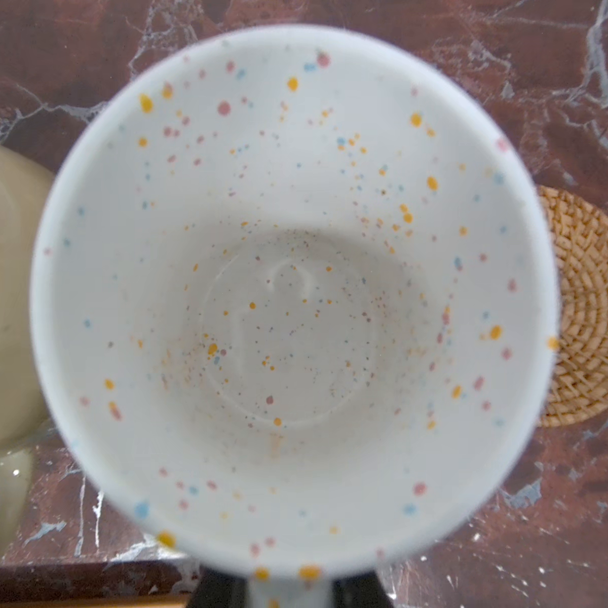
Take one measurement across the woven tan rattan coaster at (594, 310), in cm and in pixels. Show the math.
Actual span ≈ 9.1 cm
Opposite edges: (597, 207), (599, 413)
Apparent span = sqrt((599 - 597)^2 + (413 - 207)^2) = 206 px
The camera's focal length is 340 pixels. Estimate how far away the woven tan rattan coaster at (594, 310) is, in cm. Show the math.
Depth = focal length * actual span / apparent span = 340 * 9.1 / 206 = 15.0 cm
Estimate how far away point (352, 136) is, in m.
0.080
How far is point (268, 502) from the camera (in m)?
0.068
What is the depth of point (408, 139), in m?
0.073
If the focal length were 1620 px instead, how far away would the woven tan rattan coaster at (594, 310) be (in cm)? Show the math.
Depth = focal length * actual span / apparent span = 1620 * 9.1 / 206 = 71.6 cm
